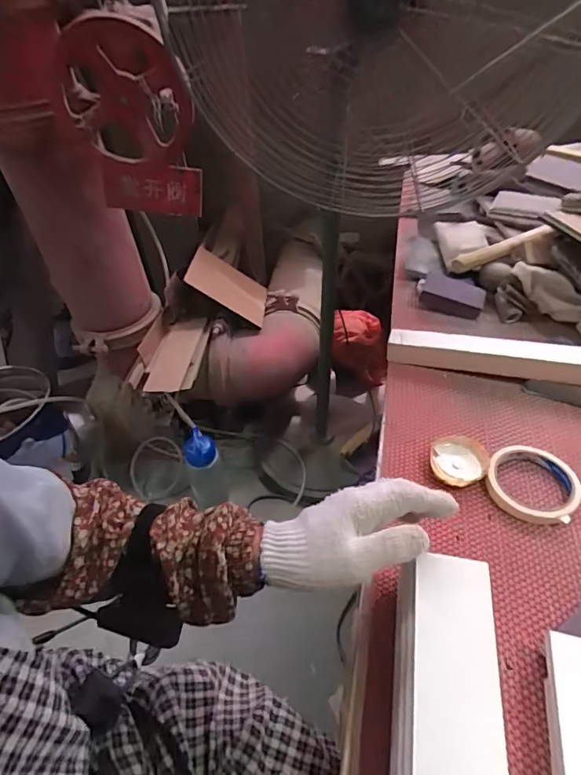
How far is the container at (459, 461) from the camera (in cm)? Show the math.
Edges: (429, 461), (489, 461)
Real size ≈ 7.0 cm
Size in the image = 489 - 429 = 60 px
Focal length ≈ 460 px
Depth = focal length · real size / size in the image = 460 · 7.0 / 60 = 53.7 cm
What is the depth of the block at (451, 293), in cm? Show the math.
Edges: (417, 286), (484, 303)
Real size ≈ 11.5 cm
Size in the image = √((484 - 417)² + (303 - 286)²) = 69 px
Depth = focal length · real size / size in the image = 460 · 11.5 / 69 = 76.7 cm
